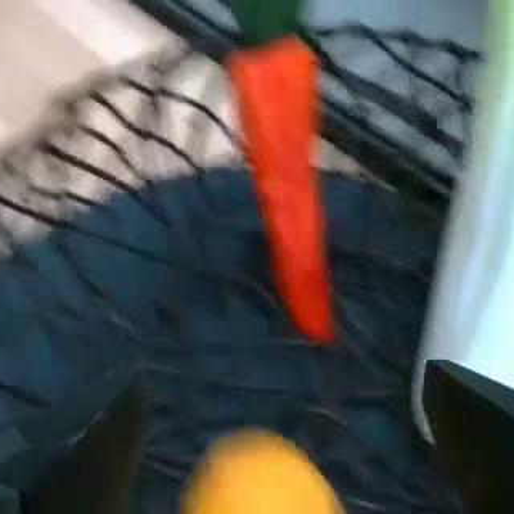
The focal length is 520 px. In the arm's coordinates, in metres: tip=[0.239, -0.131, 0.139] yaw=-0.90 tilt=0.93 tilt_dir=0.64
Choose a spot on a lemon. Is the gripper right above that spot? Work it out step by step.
Lemon: pixel (264, 513)
Spot straight below the gripper: (253, 481)
Error right in the image ~ 0.003 m
Error up in the image ~ -0.010 m
Image right, in the arm's axes = (cos(yaw), sin(yaw)) = (cos(-0.90), sin(-0.90)) = (0.622, -0.783)
Image up, in the arm's axes = (-sin(yaw), cos(yaw)) = (0.783, 0.622)
Move = error right * image right + error up * image up = 0.003 * (0.622, -0.783) + (-0.010) * (0.783, 0.622) = (-0.006, -0.009) m
Target = tip + move = (0.239, -0.131) + (-0.006, -0.009) = (0.233, -0.140) m
Length of the move = sqrt((-0.006)**2 + (-0.009)**2) = 0.011 m
Lined up (within 0.02 m)? 0.011 < 0.02, so yes
